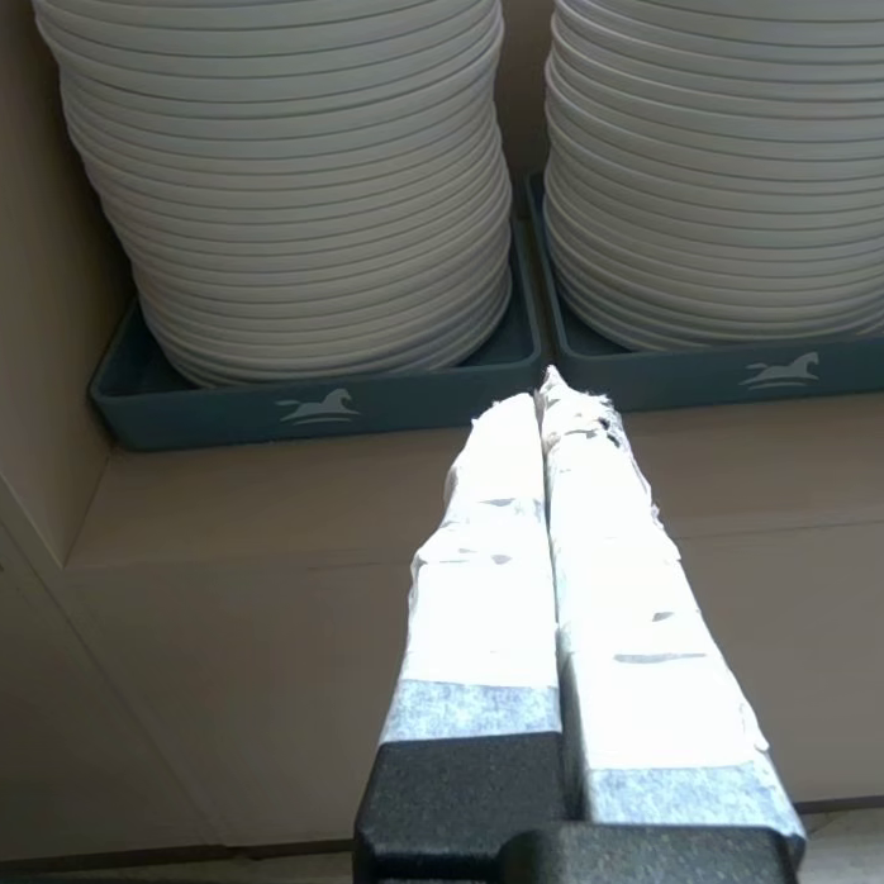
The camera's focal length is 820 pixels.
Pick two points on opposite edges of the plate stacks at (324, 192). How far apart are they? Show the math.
Physical size ≈ 21.3 cm
Endpoints: (98, 192), (508, 192)
Size in the image = 508 − 98 = 410 px
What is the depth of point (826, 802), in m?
0.57
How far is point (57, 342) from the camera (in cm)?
41.9
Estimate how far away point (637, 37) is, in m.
0.36
